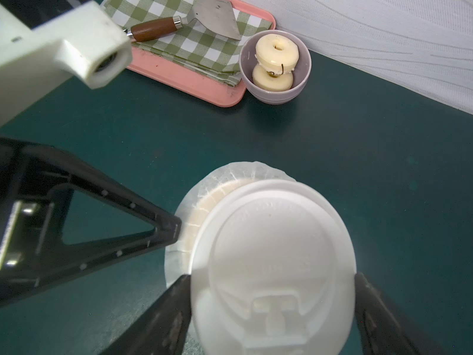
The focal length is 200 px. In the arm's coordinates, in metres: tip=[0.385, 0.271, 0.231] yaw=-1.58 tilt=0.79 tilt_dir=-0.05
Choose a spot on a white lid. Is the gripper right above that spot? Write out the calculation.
White lid: pixel (270, 261)
Going straight down, the gripper lands at: (266, 288)
Gap right in the picture ≈ 0.003 m
Gap up in the picture ≈ 0.011 m
Picture right, in the arm's axes = (cos(yaw), sin(yaw)) = (cos(-1.58), sin(-1.58)) = (-0.009, -1.000)
Picture up, in the arm's axes = (-sin(yaw), cos(yaw)) = (1.000, -0.009)
Move = gap right × picture right + gap up × picture up = 0.003 × (-0.009, -1.000) + 0.011 × (1.000, -0.009) = (0.011, -0.003) m
New position = tip + move = (0.385, 0.271) + (0.011, -0.003) = (0.396, 0.268) m
Length of the move = √(0.011² + (-0.003)²) = 0.011 m
Lined up (within 0.02 m)? 0.011 < 0.02, so yes
